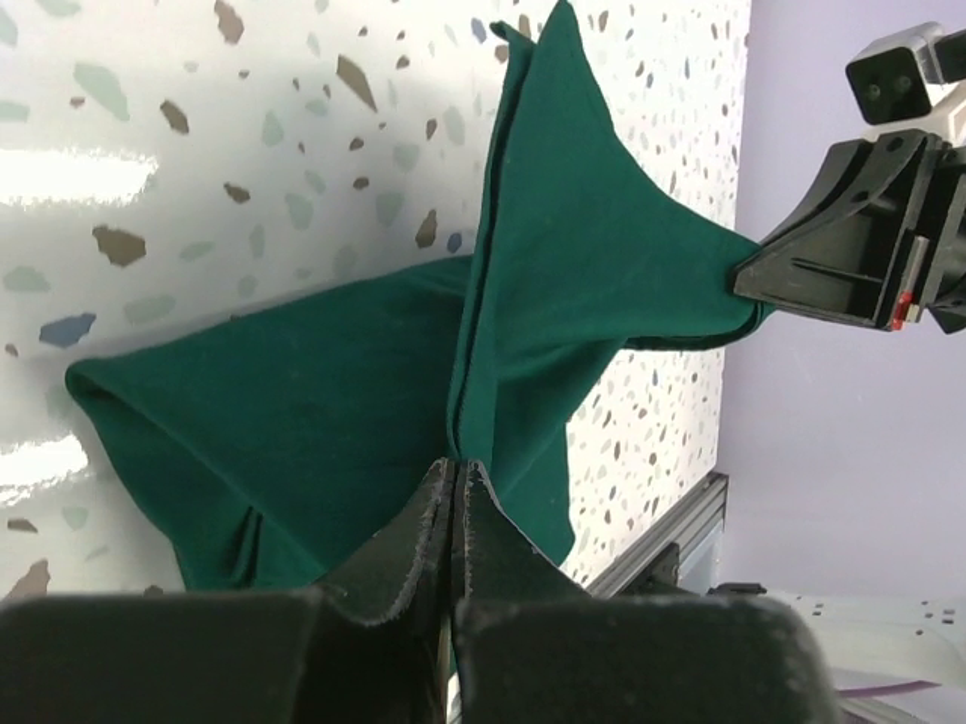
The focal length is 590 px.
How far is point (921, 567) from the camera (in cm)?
76.9
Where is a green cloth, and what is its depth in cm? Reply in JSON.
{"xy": [269, 436], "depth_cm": 23.5}
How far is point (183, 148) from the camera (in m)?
0.247
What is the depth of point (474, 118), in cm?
37.8
